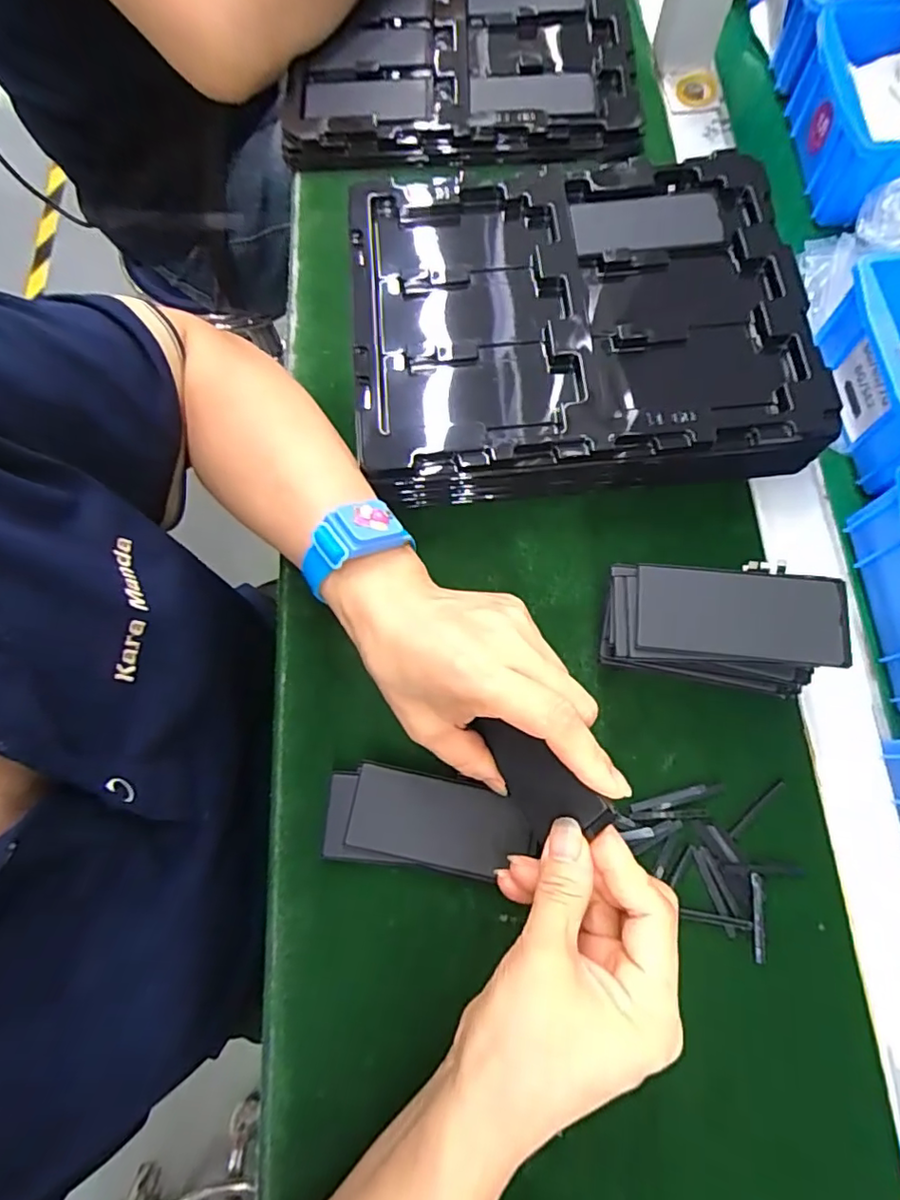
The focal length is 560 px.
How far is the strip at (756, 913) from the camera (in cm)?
28.8
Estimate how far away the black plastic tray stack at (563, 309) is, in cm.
36.9
